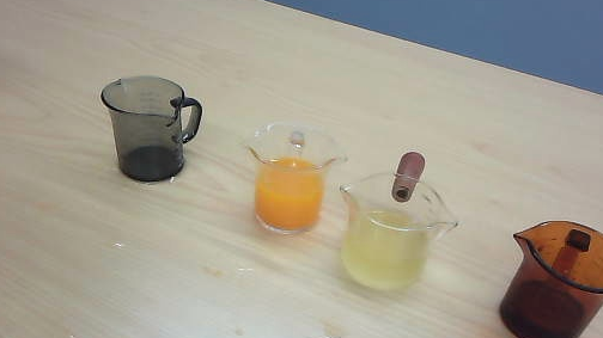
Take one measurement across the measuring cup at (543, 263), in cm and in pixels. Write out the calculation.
Physical size ≈ 6.4 cm
Edges: (516, 232), (590, 317)
Apparent size = sqrt((590 - 516)^2 + (317 - 232)^2) = 113 px
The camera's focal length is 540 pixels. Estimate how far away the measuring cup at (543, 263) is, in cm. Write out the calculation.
Depth = focal length * physical size / apparent size = 540 * 6.4 / 113 = 30.6 cm
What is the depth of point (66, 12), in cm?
64.2
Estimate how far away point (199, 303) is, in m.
0.342
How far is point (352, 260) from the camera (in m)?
0.368
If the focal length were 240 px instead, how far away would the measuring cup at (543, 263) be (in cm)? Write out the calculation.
Depth = focal length * physical size / apparent size = 240 * 6.4 / 113 = 13.6 cm
